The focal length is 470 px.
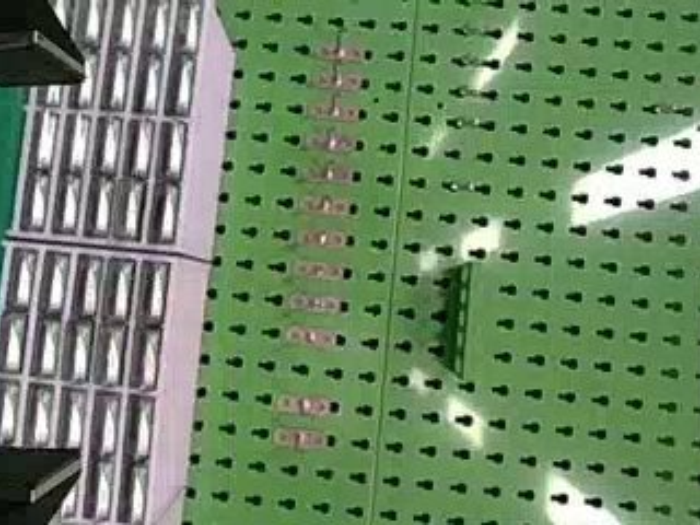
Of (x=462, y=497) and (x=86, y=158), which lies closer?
(x=86, y=158)

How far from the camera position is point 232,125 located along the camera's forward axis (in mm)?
731

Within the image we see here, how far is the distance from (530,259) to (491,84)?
0.278m

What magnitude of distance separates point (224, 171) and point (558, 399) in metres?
0.612

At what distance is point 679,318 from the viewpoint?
73.4 cm

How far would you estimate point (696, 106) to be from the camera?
758 millimetres

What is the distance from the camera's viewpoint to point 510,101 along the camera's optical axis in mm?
749

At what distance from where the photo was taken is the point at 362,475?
0.710m

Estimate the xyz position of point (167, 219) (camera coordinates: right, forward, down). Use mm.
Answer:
(-222, 560, -52)

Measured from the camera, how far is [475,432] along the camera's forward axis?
0.710m

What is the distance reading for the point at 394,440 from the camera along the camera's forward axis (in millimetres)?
703

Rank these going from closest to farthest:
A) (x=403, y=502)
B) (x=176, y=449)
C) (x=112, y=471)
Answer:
(x=112, y=471), (x=176, y=449), (x=403, y=502)

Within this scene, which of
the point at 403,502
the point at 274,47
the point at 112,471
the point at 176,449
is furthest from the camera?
the point at 274,47

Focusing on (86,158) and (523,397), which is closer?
(86,158)

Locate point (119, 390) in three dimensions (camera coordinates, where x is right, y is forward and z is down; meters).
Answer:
(-0.275, 0.541, 0.153)

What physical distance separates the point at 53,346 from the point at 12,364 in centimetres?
5.6

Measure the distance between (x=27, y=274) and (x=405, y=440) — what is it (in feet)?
1.839

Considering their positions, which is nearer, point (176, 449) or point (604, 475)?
point (176, 449)

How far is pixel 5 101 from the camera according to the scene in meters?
0.537

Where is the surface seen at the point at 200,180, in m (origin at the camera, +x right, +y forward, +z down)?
(-0.202, 0.623, -0.110)

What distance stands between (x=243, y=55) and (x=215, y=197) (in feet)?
0.774

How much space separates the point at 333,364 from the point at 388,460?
0.535ft

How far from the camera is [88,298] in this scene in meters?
0.547
